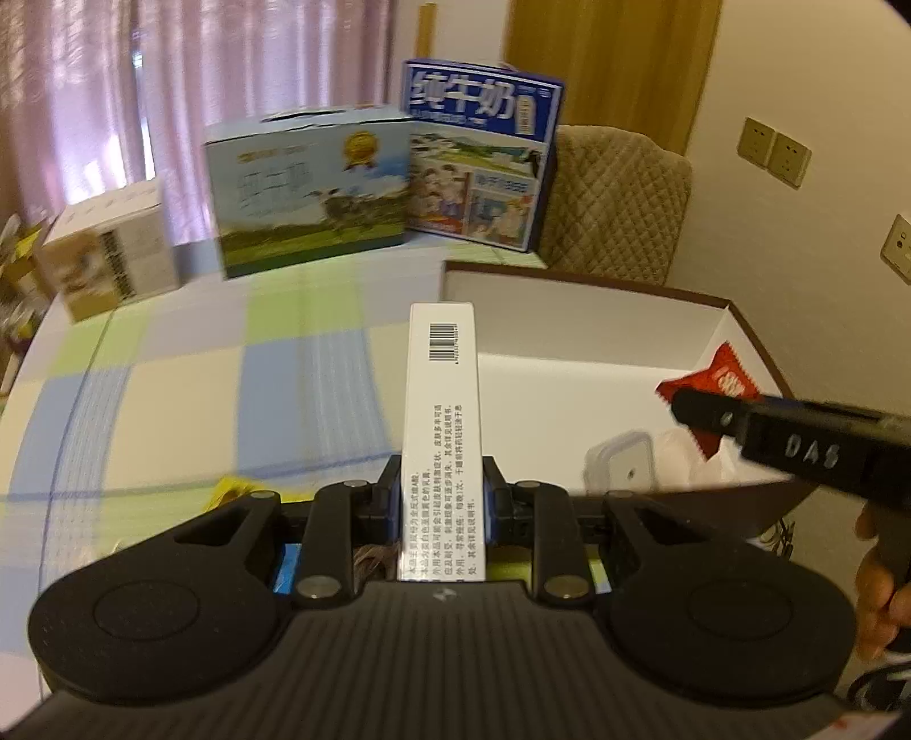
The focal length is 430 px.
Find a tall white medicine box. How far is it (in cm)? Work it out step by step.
Position in the image: (442, 433)
Endpoints: (403, 442), (481, 442)
Apparent size = 481 - 403 = 78 px
True size: about 2.5 cm
Depth = focal length * true size / apparent size = 430 * 2.5 / 78 = 13.8 cm
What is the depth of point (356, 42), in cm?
105.0
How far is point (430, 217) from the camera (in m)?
0.650
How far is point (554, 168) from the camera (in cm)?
65.3
